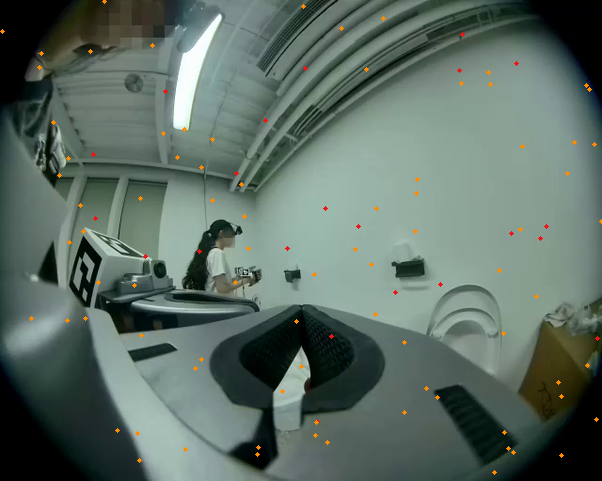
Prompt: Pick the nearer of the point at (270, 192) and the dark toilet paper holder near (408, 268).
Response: Going with the dark toilet paper holder near (408, 268).

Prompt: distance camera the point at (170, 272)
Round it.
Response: Close to 1.6 m.

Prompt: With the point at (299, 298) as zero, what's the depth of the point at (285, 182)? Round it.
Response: Roughly 0.3 m.

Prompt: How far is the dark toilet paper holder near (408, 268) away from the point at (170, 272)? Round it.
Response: About 2.8 m, straight-line.

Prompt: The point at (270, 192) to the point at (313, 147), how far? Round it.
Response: Close to 1.0 m.

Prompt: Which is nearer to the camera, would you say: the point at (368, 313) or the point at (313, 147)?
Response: The closer one is the point at (368, 313).

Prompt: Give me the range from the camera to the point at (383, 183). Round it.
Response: Looks like 0.9 m.

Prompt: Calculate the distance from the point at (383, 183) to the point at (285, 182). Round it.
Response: Approximately 1.3 m.

